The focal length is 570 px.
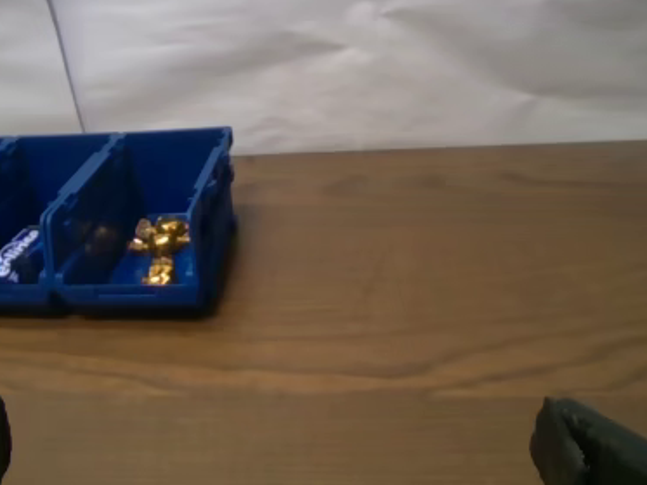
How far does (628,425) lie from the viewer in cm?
30.6

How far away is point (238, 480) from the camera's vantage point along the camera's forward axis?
0.913 ft

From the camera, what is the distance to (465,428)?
0.998 ft

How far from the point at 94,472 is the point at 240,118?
38.8 cm

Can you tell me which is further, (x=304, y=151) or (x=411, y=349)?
(x=304, y=151)

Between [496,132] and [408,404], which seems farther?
[496,132]

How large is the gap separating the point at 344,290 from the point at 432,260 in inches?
3.00

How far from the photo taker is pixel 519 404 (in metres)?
0.32

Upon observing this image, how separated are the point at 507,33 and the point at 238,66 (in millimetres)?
257

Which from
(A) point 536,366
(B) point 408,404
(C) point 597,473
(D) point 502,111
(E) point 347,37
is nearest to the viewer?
(C) point 597,473

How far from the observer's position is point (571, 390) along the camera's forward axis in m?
0.33

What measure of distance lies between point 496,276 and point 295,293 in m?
0.14

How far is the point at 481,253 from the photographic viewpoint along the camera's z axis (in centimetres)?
44.3

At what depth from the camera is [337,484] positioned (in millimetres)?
278

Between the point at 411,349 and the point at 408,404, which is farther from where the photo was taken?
the point at 411,349

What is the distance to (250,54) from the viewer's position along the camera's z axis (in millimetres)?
544

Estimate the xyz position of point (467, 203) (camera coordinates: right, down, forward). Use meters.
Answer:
(0.125, -0.035, 0.511)

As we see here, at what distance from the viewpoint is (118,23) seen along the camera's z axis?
0.53 metres

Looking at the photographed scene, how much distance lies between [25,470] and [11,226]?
24.3 centimetres

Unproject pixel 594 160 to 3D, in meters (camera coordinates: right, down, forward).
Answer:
(0.264, -0.081, 0.577)

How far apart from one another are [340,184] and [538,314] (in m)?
0.23

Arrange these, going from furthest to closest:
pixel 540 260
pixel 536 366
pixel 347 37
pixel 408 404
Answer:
pixel 347 37 → pixel 540 260 → pixel 536 366 → pixel 408 404

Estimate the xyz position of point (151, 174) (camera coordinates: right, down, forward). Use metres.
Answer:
(-0.150, -0.060, 0.483)
